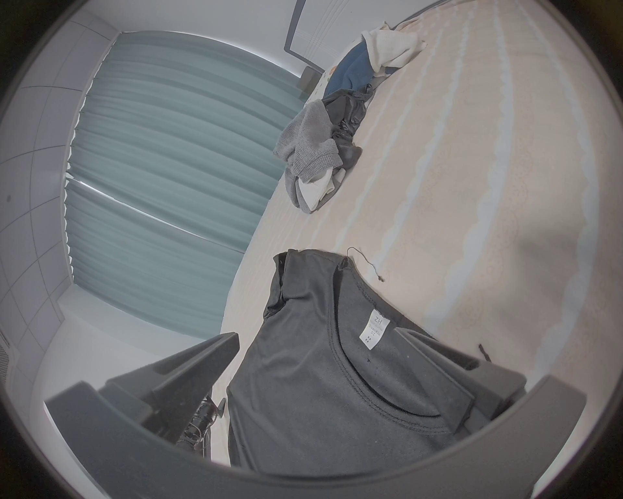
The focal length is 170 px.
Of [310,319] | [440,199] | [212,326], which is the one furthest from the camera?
[212,326]

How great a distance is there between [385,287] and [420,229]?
0.061 m

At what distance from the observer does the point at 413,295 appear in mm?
119

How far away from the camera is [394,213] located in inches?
6.46

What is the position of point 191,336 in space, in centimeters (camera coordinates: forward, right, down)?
(203.7, -178.9, 129.2)

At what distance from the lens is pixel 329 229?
0.886 ft

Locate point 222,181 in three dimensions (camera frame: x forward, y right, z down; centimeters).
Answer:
(133.7, -78.6, -60.5)

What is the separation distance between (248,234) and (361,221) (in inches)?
62.20

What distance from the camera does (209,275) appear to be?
173.9 cm

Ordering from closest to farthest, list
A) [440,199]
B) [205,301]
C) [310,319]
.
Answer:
[440,199] < [310,319] < [205,301]

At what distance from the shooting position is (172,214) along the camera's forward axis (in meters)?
1.313

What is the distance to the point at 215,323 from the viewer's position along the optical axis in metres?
2.130

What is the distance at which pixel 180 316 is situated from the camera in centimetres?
187.2

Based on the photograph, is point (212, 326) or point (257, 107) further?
point (212, 326)

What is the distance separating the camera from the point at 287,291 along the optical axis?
0.275 metres

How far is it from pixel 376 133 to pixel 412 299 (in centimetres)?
27.2

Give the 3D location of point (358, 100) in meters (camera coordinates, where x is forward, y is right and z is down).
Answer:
(0.306, 0.112, -0.347)

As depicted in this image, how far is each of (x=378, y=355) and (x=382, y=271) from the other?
76 mm

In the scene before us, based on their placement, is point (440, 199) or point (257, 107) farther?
point (257, 107)

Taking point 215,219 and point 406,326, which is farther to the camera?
point 215,219

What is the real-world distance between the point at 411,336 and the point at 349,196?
21.8 cm

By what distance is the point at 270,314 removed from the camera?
1.043ft

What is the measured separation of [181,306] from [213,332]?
0.669 m
